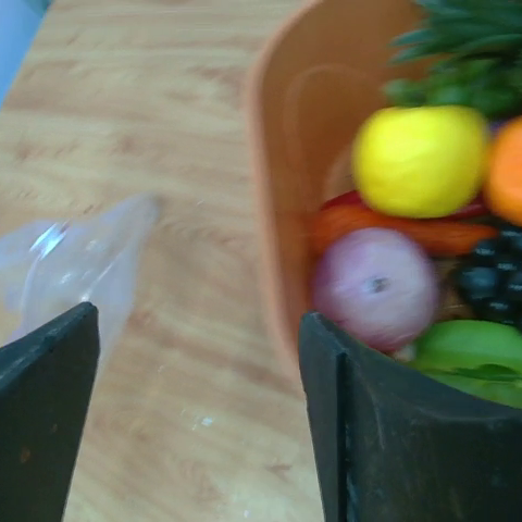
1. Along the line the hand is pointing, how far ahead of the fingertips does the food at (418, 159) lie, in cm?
Approx. 13.4 cm.
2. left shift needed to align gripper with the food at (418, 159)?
No.
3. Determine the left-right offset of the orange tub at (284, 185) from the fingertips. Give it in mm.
48 mm to the right.
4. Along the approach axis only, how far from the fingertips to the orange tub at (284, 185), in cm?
Approx. 14.3 cm.
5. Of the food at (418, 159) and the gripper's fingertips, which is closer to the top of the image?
The food at (418, 159).
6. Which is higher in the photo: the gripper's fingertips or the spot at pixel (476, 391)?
The gripper's fingertips.
